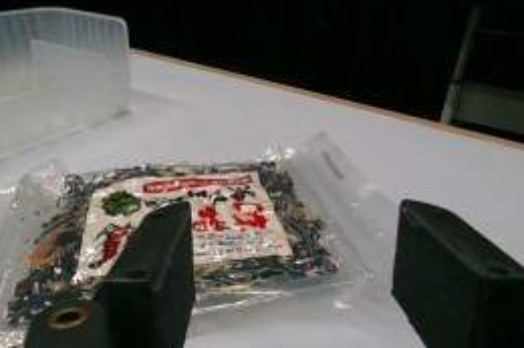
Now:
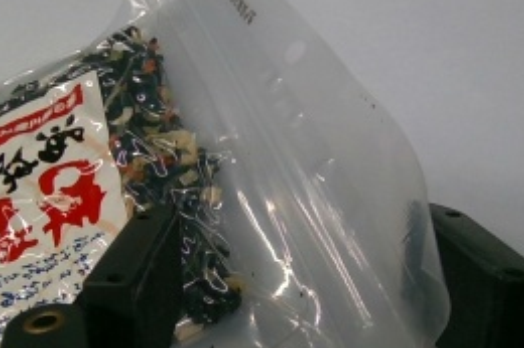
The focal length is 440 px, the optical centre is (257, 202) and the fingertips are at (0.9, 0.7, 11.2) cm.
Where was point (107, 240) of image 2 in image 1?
[272, 236]
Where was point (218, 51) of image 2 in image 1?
[320, 186]
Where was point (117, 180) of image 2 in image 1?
[275, 216]
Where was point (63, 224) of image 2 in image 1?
[246, 225]
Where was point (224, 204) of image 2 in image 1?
[328, 237]
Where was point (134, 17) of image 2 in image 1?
[269, 159]
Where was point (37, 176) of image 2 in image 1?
[230, 203]
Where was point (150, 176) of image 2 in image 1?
[291, 219]
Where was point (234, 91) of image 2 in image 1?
[330, 203]
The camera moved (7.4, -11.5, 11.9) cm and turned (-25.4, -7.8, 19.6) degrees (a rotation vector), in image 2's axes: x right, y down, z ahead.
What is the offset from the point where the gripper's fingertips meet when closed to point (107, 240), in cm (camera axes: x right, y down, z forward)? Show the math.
Same point in image 1: (272, 236)
Lens distortion: small
With the camera's turn undone = (272, 236) rotated by (25.4, 7.8, -19.6) degrees = (312, 17)
Shift in y = 17 - 240 = -223 px
Pixels from centre = 17 - 202 = -185 px
Depth = (focal length * move down - pixels from centre * move ahead) / shift = (440 * (-11.5) - (-185) * 11.9) / (-223) = (-5060 - (-2201.5)) / (-223) = -2858.5 / (-223) = 12.8 cm
Right of the camera = (x - centre x) * depth / focal length = (107 - 257) * 12.8 / 440 = -4.4 cm
Down from the camera = (y - centre y) * depth / focal length = (240 - 202) * 12.8 / 440 = 1.1 cm
From the fingertips = (right, down, depth) - fingertips = (-4.4, 1.1, 12.8) - (0.9, 0.7, 11.2) = (-5.3, 0.4, 1.6) cm
Would the fingertips close on that exact spot? no
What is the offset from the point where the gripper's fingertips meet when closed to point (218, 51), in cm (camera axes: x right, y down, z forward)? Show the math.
Same point in image 1: (320, 186)
Lens distortion: small
With the camera's turn undone = (320, 186) rotated by (25.4, 7.8, -19.6) degrees = (348, -64)
Shift in x = 348 - 218 = 130 px
Pixels from centre = 348 - 257 = 91 px
Depth = (focal length * move right - pixels from centre * move ahead) / shift = (440 * 7.4 - 91 * 11.9) / 130 = (3256 - 1082.9) / 130 = 2173.1 / 130 = 16.7 cm
Right of the camera = (x - centre x) * depth / focal length = (218 - 257) * 16.7 / 440 = -1.5 cm
Down from the camera = (y - centre y) * depth / focal length = (51 - 202) * 16.7 / 440 = -5.7 cm
From the fingertips = (right, down, depth) - fingertips = (-1.5, -5.7, 16.7) - (0.9, 0.7, 11.2) = (-2.4, -6.4, 5.5) cm
Would the fingertips close on that exact spot? no
